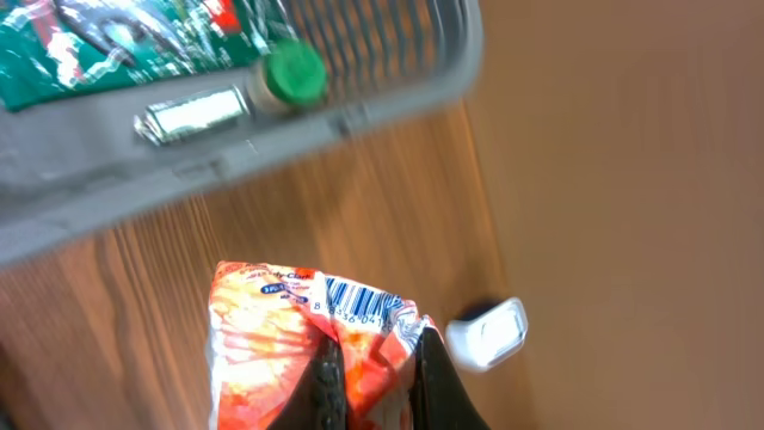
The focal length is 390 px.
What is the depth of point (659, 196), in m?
0.540
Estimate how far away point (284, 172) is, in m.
0.530
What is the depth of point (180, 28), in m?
0.410
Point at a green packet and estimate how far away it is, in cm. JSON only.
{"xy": [84, 47], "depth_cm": 36.0}
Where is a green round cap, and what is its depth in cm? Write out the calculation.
Location: (293, 63)
Endpoints: (295, 41), (295, 104)
Apparent size = 104 − 41 = 63 px
Real size ≈ 7.0 cm
Depth = focal length × real size / apparent size = 390 × 7.0 / 63 = 43.3 cm
